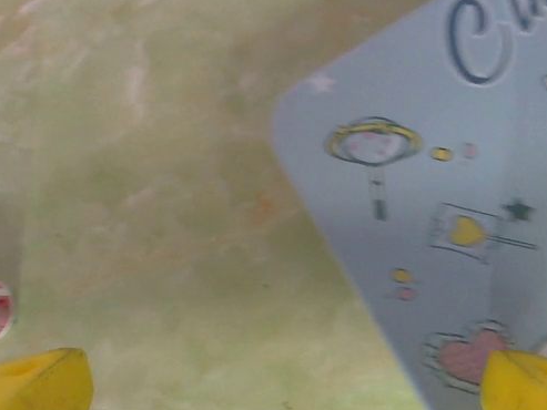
From where the camera sits, does the spot at (x=403, y=118) lie nearer than the spot at (x=201, y=310)? Write 1 for yes and 0 for no.
1
Find the distance between the spot at (x=81, y=14) and the camera. Measure in inches. Use a full sentence.
As far as I can tell, the spot at (x=81, y=14) is 8.8 inches from the camera.
which is nearer, the spot at (x=58, y=346) or the spot at (x=351, y=246)
Use a full sentence.
Looking at the spot at (x=58, y=346) and the spot at (x=351, y=246), what sits nearer the lens is the spot at (x=351, y=246).
